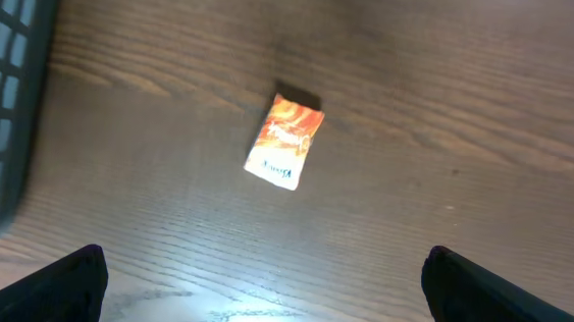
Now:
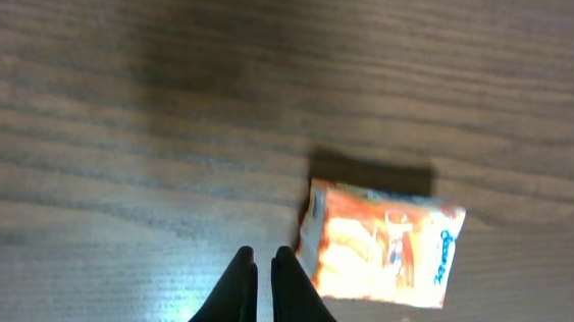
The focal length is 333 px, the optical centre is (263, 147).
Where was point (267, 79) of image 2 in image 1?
[386, 62]
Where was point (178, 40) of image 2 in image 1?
[347, 39]
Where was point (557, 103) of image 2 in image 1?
[564, 98]
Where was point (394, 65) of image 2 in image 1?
[454, 63]
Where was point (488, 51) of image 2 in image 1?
[515, 62]
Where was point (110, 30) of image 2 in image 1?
[318, 32]
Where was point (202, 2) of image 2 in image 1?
[360, 24]
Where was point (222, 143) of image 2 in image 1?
[360, 88]
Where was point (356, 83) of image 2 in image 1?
[432, 69]
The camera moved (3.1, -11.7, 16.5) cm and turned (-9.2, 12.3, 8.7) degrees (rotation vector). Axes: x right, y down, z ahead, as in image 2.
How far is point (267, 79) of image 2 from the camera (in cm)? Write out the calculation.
Match in image 1: (386, 62)
Lens distortion: small
Corrected for the turn = (386, 62) rotated by (9.2, -12.3, -8.7) degrees = (296, -5)
Disparity in y = -5 - 79 = -84 px
Pixels from centre = -5 - 147 = -152 px
Depth = (focal length * move down - pixels from centre * move ahead) / disparity = (333 * (-11.7) - (-152) * 16.5) / (-84) = (-3896.1 - (-2508)) / (-84) = -1388.1 / (-84) = 16.5 cm
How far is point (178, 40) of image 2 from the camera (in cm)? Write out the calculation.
Match in image 1: (347, 39)
Lens distortion: small
Corrected for the turn = (347, 39) rotated by (9.2, -12.3, -8.7) degrees = (255, -27)
Disparity in x = 255 - 178 = 77 px
Pixels from centre = 255 - 263 = -8 px
Depth = (focal length * move right - pixels from centre * move ahead) / disparity = (333 * 3.1 - (-8) * 16.5) / 77 = (1032.3 - (-132)) / 77 = 1164.3 / 77 = 15.1 cm
